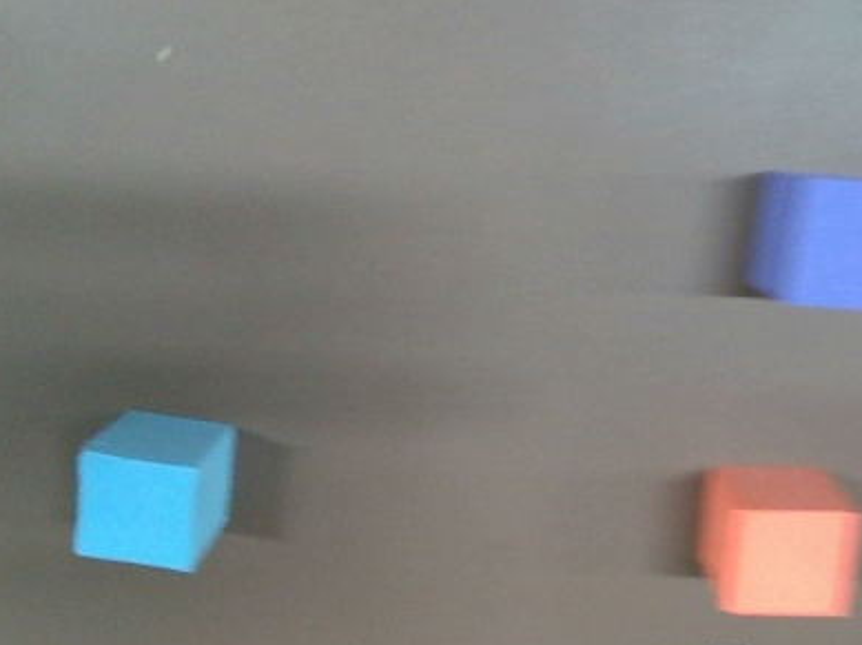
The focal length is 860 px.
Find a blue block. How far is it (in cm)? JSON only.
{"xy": [840, 240], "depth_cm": 39.4}
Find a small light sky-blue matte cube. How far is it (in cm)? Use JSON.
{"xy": [156, 473], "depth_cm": 43.2}
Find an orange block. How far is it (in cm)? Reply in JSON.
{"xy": [781, 528], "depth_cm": 43.7}
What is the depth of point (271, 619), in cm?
51.7
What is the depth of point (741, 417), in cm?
48.1
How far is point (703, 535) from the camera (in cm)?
49.8
